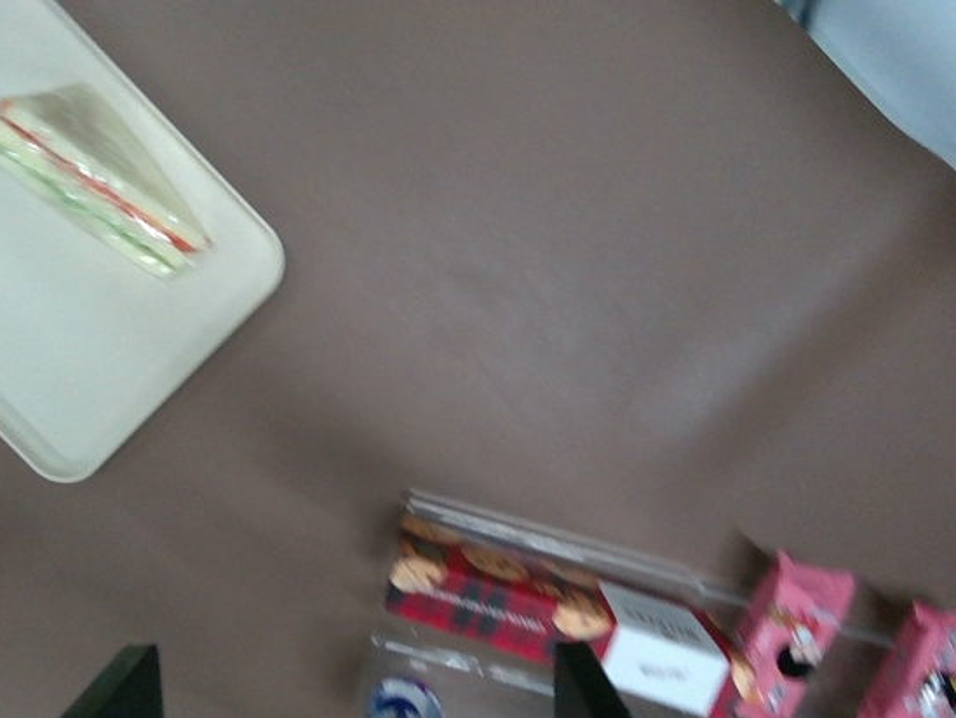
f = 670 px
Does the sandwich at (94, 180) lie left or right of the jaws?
Left.
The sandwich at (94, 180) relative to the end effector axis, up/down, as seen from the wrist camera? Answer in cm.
17.8 cm up.
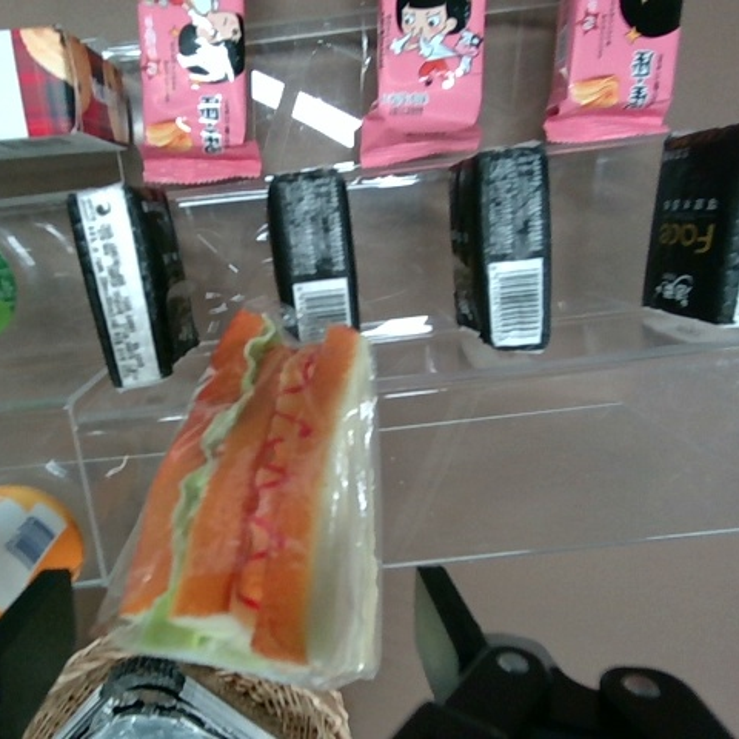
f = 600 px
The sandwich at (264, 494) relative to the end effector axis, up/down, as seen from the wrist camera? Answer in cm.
2.4 cm up.
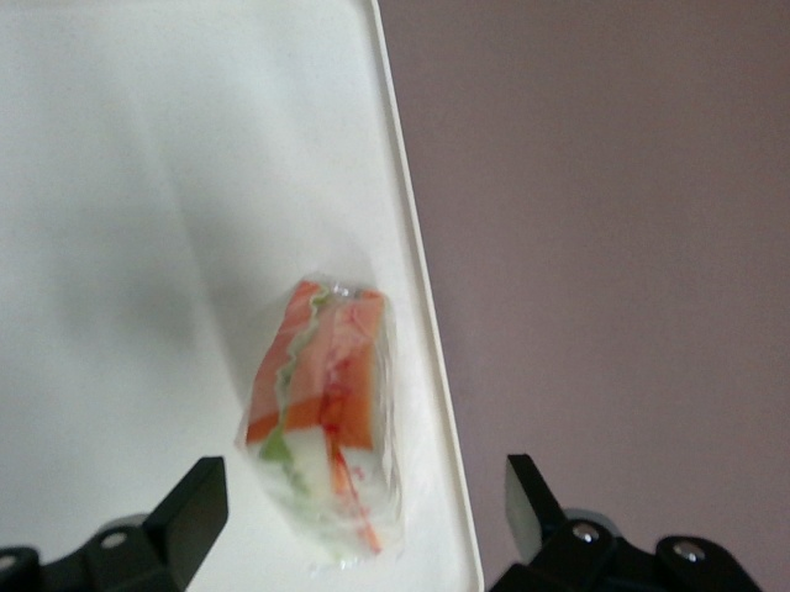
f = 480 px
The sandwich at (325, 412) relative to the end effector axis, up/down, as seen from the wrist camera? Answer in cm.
1.4 cm up.
